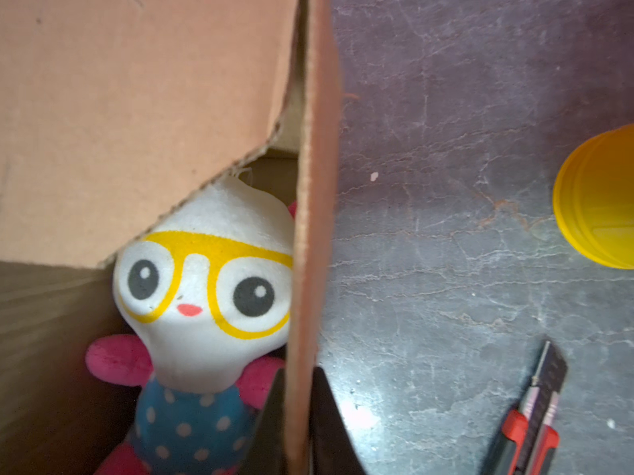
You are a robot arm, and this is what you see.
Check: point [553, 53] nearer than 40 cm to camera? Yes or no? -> yes
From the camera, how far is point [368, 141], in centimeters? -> ~21.9 cm
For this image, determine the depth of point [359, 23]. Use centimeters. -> ~21.9 cm
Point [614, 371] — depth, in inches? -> ~8.3 in
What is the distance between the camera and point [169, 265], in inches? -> ~5.2 in
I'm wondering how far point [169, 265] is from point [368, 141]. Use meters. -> ~0.168 m
